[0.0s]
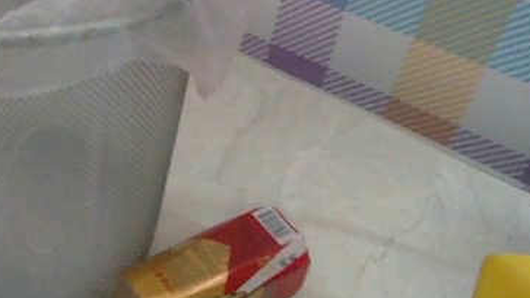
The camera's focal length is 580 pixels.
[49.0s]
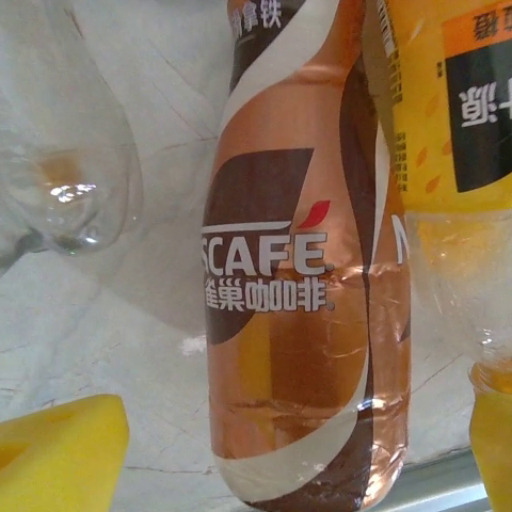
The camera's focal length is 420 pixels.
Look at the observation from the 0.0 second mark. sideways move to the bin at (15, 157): 0.09 meters to the left.
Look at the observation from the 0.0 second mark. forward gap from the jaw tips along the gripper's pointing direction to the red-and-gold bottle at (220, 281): 0.23 meters.
